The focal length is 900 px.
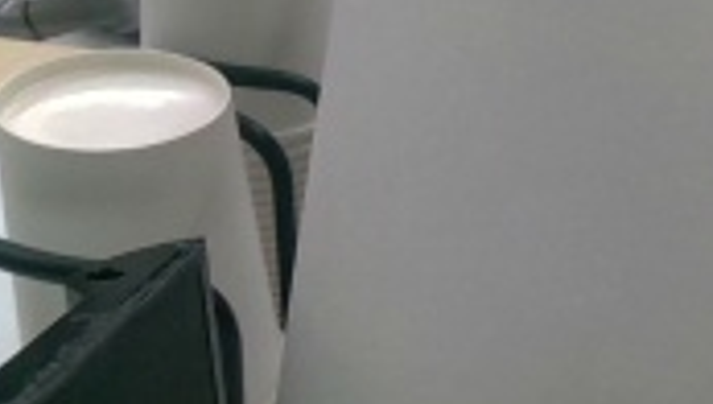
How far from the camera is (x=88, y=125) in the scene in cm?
22.1

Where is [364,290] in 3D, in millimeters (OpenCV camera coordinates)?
(1, 8, 86)

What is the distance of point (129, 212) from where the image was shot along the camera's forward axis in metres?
0.217

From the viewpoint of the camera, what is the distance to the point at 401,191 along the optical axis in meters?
0.083

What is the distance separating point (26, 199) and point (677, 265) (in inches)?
6.94

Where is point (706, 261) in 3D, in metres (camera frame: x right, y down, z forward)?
(0.030, 0.005, 0.073)

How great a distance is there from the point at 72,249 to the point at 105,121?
30mm

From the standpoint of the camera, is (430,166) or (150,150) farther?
(150,150)

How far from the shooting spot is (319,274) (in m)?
0.091

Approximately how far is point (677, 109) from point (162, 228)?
165 mm

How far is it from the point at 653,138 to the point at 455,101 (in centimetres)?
1.8

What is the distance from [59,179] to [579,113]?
16.1 centimetres

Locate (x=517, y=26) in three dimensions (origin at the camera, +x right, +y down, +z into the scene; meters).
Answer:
(0.014, -0.015, 0.077)

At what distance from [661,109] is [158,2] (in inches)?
9.48

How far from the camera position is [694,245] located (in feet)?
0.240

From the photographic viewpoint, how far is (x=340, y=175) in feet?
0.295

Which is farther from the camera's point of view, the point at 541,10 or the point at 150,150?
the point at 150,150

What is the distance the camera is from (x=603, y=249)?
74 mm

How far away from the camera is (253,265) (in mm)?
252

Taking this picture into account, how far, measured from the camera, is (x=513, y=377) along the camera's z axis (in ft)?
0.251
